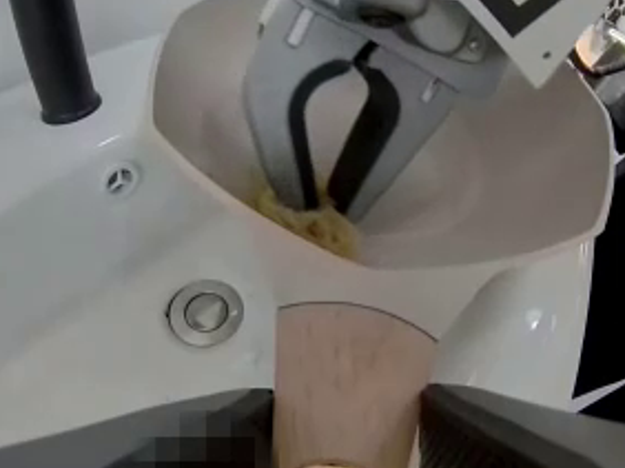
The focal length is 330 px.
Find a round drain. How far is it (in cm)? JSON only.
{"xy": [202, 313], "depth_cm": 24.9}
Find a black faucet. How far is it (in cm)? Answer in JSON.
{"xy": [60, 58], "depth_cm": 16.6}
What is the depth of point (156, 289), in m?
0.245
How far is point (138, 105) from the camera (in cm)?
22.0
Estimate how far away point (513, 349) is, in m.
0.149
